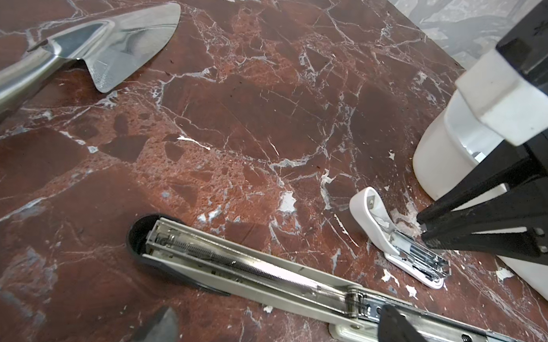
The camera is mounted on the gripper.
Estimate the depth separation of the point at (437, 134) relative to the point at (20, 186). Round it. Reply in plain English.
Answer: The extra depth of the point at (437, 134) over the point at (20, 186) is 11 centimetres.
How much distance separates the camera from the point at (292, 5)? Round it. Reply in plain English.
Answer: From the viewpoint of this photo, the point at (292, 5) is 42 centimetres away.
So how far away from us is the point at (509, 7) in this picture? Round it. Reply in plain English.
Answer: The camera sees the point at (509, 7) at a depth of 53 centimetres.
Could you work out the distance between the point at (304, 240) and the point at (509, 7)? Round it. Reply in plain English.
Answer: The direct distance between the point at (304, 240) and the point at (509, 7) works out to 66 centimetres.
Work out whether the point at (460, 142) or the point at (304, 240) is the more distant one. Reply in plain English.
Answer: From the camera's viewpoint, the farther of the point at (460, 142) and the point at (304, 240) is the point at (460, 142).
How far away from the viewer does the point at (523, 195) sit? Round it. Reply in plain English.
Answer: The camera depth at the point at (523, 195) is 14 centimetres.
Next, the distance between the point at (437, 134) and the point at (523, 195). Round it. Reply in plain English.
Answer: The distance of the point at (437, 134) from the point at (523, 195) is about 14 centimetres.
